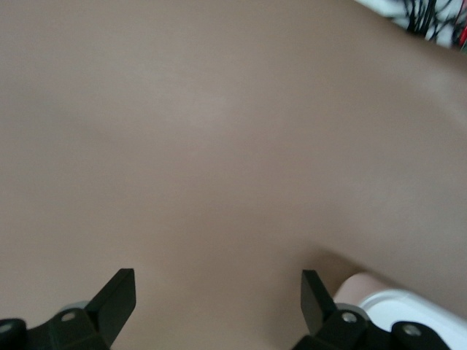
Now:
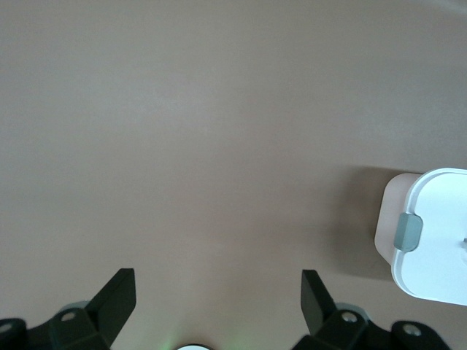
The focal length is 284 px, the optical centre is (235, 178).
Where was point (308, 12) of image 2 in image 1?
[334, 80]
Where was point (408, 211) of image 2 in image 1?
hidden
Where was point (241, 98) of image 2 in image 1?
[239, 136]
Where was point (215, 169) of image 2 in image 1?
[187, 194]
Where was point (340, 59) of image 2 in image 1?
[348, 138]
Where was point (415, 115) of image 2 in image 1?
[400, 220]
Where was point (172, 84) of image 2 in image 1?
[178, 97]
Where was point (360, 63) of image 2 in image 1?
[365, 149]
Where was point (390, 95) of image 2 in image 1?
[383, 192]
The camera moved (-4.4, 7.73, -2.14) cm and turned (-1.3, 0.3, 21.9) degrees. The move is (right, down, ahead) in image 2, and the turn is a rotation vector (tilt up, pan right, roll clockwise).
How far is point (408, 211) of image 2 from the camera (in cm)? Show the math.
In image 1: hidden, so can't triangulate
Estimated depth ≈ 48.3 cm
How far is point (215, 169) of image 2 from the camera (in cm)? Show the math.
In image 1: (187, 194)
Lens distortion: small
Without the rotation = (187, 194) rotated by (1.3, -0.3, -21.9) degrees = (194, 205)
Disparity in y = 205 − 169 = 36 px
Pixels from centre = 205 − 178 = 27 px
Depth = (focal length × move down − pixels from centre × move ahead) ÷ disparity = (284 × 7.73 − 27 × (-2.14)) ÷ 36 = (2195.32 − (-57.78)) ÷ 36 = 2253.1 ÷ 36 = 62.6 cm
